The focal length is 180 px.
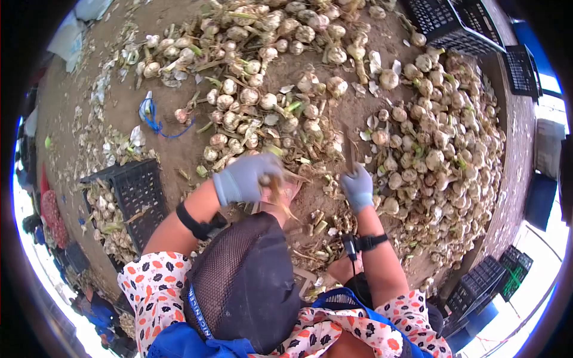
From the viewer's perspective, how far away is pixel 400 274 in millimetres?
303

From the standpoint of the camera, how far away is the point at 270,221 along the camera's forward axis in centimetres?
37.3

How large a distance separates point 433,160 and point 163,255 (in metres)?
0.642

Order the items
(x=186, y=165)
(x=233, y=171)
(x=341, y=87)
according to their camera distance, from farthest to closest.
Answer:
(x=186, y=165) > (x=341, y=87) > (x=233, y=171)

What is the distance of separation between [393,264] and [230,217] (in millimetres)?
513

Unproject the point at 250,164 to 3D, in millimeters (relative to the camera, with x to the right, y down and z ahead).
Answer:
(-81, -29, 324)

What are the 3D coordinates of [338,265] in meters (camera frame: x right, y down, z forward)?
(0.154, 0.301, 0.591)

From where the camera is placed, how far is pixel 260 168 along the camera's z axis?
32.7 cm

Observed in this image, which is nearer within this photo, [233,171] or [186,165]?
[233,171]

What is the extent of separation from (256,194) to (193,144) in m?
0.351

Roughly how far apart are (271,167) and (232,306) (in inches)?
9.90

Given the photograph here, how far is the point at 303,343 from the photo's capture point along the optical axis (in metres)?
0.116

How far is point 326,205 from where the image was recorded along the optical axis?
0.585 metres

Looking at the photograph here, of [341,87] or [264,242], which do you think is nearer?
[264,242]

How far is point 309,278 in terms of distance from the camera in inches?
25.75

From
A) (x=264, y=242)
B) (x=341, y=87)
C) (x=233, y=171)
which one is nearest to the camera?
(x=264, y=242)

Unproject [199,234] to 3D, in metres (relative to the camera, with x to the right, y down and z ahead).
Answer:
(-0.171, 0.096, 0.286)

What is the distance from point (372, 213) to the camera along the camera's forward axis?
399mm

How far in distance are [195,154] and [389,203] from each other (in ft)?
2.165

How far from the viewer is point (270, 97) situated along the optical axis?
444mm

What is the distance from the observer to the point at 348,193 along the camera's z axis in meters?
0.419

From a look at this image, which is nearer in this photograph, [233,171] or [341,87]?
[233,171]

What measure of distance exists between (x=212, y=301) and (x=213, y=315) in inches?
0.51
